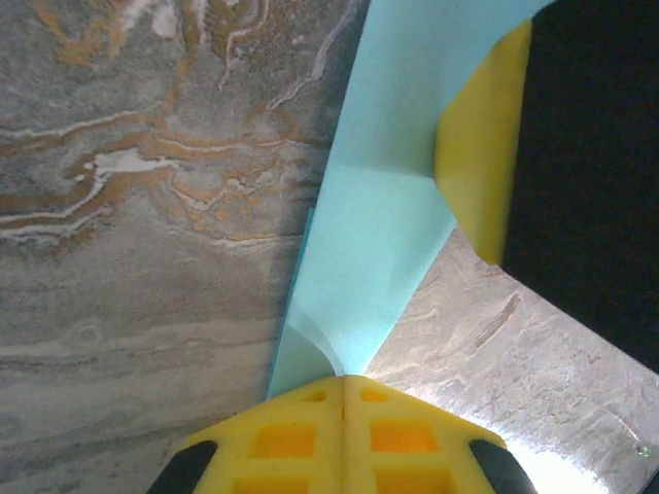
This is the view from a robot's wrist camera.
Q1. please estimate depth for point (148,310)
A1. Approximately 6.7 centimeters

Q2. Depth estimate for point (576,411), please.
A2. Approximately 18.5 centimeters

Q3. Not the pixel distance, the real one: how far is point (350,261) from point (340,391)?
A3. Approximately 2.7 centimeters

